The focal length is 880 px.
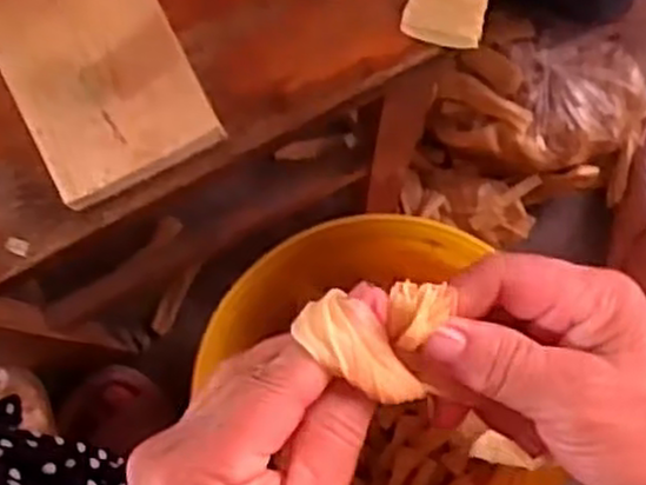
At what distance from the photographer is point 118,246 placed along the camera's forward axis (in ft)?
2.622

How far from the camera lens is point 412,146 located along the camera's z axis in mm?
831

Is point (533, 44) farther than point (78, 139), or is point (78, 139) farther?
point (533, 44)

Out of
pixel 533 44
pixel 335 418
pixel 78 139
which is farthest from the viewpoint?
pixel 533 44

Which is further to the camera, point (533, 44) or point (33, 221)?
point (533, 44)

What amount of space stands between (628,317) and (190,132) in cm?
21.5

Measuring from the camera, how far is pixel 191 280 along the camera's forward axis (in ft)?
2.701

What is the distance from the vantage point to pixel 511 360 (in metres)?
0.281

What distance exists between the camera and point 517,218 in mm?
812

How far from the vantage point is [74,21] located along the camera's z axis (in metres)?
0.416

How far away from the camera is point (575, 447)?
0.911ft

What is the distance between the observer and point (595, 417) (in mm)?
270

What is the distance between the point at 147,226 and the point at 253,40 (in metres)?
0.428

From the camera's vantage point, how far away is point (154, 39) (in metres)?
0.418

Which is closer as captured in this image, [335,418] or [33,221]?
[335,418]

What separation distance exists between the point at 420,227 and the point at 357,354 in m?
0.365

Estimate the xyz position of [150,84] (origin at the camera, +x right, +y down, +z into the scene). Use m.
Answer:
(-0.078, -0.071, 0.414)

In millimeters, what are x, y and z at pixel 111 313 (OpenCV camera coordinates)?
(-187, 64, 800)

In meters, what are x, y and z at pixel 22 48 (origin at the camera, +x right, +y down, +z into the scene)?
(-0.135, -0.087, 0.416)

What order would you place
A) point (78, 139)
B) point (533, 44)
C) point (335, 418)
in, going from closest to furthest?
point (335, 418), point (78, 139), point (533, 44)

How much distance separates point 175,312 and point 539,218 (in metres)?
0.352

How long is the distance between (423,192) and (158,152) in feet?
1.497

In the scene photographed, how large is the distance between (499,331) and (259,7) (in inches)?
8.66
